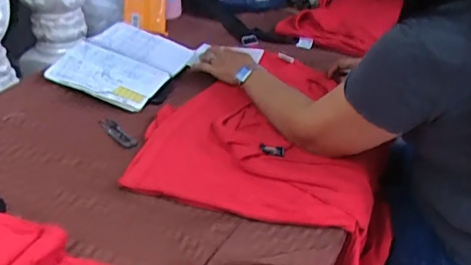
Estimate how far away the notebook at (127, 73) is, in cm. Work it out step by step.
Endpoints: (44, 76), (193, 52)
True span ≈ 29.1 cm
Span in pixels = √((193 − 44)² + (76 − 52)²) = 151 px
Focal length ≈ 480 px
Distance from the camera = focal length × true span / span in pixels = 480 × 29.1 / 151 = 92.5 cm
